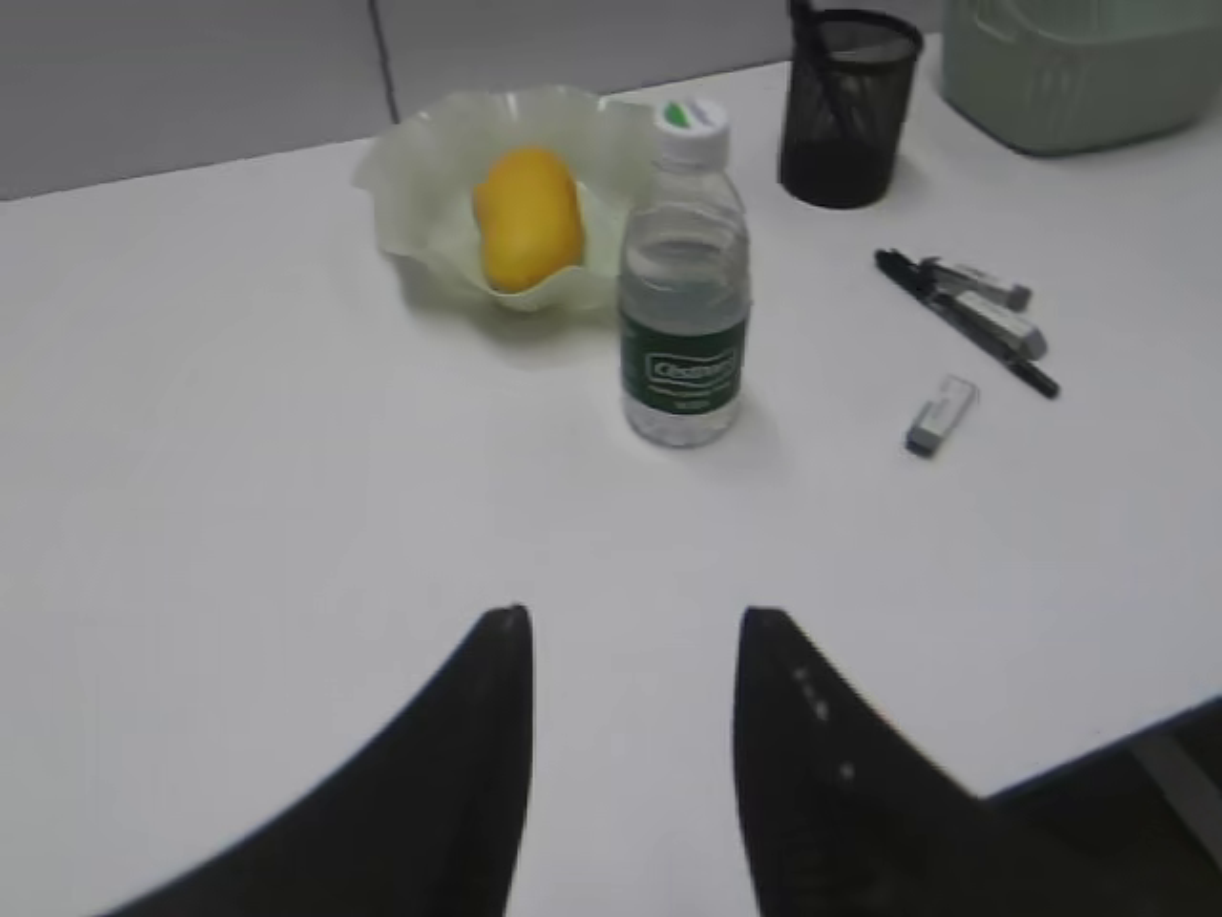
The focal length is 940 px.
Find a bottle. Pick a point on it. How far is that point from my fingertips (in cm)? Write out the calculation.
Where the fingertips would meet: pixel (632, 702), depth ≈ 12.0 cm
Bottle: pixel (684, 277), depth ≈ 40.0 cm
Forward = object depth - fingertip depth = 40.0 - 12.0 = 28.0 cm
Right of the fingertips ≈ 2.8 cm
Down from the fingertips ≈ -9.8 cm
Straight-line distance = sqrt(forward^2 + right^2 + down^2) = sqrt(28.0^2 + 2.8^2 + (-9.8)^2) = 29.8 cm
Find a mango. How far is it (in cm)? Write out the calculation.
Pixel: (527, 214)
Edges: (479, 227), (576, 208)
Span in pixels = sqrt((576 - 479)^2 + (227 - 208)^2) = 99 px
True span ≈ 5.7 cm
Depth = focal length * true span / span in pixels = 940 * 5.7 / 99 = 54.1 cm
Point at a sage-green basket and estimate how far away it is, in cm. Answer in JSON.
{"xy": [1062, 77], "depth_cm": 61.9}
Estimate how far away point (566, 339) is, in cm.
52.8
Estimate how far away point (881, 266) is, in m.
0.57
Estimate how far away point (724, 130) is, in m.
0.37
